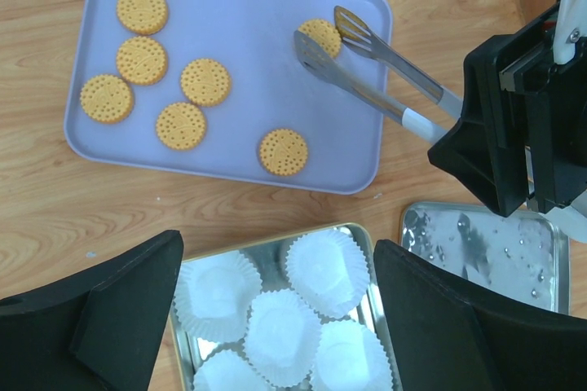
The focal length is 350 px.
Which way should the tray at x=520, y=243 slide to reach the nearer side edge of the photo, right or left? Right.
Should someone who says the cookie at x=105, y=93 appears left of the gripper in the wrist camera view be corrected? No.
